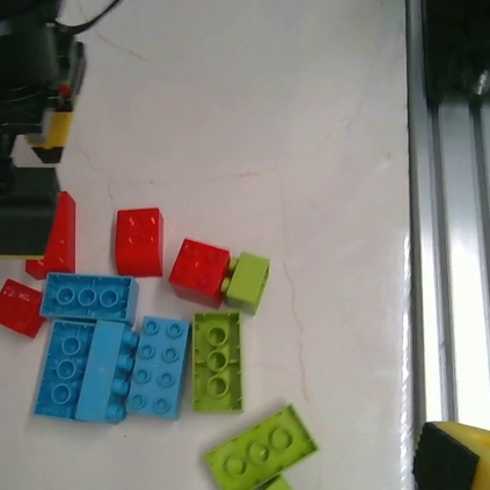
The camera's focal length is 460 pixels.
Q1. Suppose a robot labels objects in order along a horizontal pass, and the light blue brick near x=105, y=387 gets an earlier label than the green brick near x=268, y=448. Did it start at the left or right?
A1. left

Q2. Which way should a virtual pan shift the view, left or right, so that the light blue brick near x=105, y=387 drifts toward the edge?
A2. right

